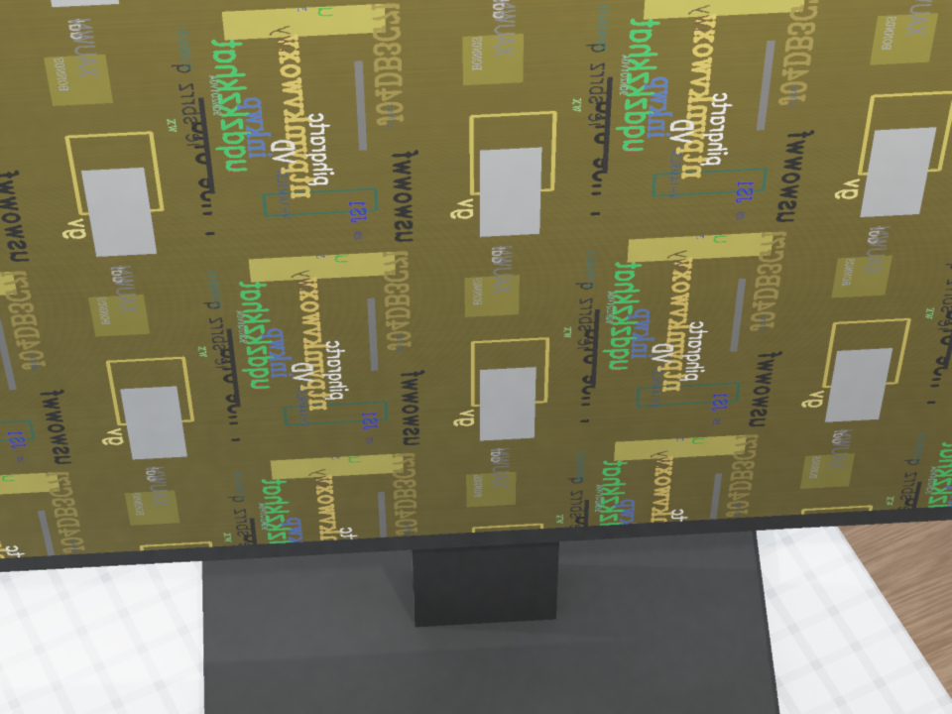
camera to point [455, 416] distance pls Point [455, 416] sits 106 cm from the camera.
Work out whether point [321, 426] or point [855, 537] is the more distant one. In this photo, of point [321, 426] and point [855, 537], the more distant one is point [855, 537].
Let me know the depth of point [596, 173]. From where the picture was taken, point [596, 173] is about 95 cm away.
please estimate depth for point [624, 326] In this image, the depth of point [624, 326] is roughly 102 cm.
Distance between point [777, 463] and point [596, 173] please Measured in 3D, the distance from point [777, 463] to point [596, 173] is 19 cm.
